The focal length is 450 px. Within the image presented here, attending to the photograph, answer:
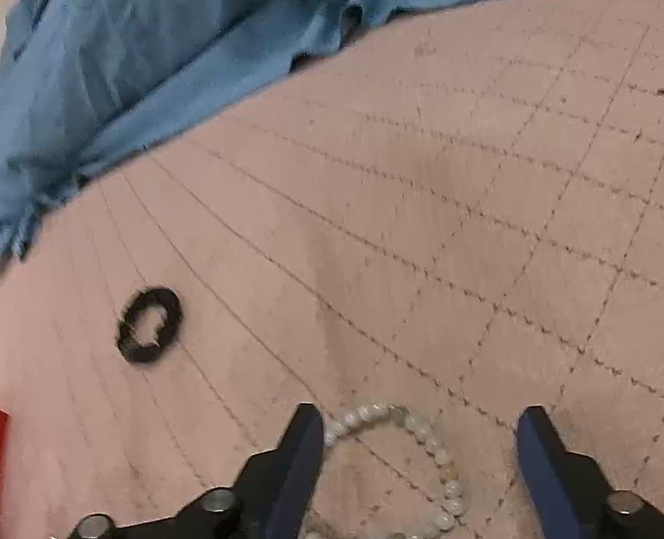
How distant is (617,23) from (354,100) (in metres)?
0.180

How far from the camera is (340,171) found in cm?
24.4

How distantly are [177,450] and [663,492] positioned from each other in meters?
0.204

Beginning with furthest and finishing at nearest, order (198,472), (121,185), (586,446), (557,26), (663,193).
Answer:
(121,185) → (557,26) → (198,472) → (663,193) → (586,446)

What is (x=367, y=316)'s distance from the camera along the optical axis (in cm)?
18.0

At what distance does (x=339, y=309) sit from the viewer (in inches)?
7.46

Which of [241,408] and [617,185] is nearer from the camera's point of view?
[617,185]

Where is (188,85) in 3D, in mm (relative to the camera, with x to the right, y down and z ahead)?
(-160, -195, 431)

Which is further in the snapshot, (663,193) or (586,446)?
(663,193)

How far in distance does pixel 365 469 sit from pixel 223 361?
0.316 feet

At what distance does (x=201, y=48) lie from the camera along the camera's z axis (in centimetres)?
41.9

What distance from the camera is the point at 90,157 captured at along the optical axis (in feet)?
1.702

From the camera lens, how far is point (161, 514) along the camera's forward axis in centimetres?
18.1

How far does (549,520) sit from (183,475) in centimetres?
16.8

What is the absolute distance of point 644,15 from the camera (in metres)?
0.196

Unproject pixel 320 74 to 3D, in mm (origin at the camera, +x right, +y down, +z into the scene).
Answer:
(-14, -156, 334)

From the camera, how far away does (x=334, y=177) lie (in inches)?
9.59

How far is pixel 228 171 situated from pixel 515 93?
20.1 centimetres

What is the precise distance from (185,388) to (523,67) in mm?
253

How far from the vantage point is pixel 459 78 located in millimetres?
240

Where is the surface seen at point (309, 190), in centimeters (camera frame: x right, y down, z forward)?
(-1.4, -4.5, 24.9)

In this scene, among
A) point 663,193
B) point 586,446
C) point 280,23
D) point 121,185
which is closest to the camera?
point 586,446

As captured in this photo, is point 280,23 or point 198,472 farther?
point 280,23
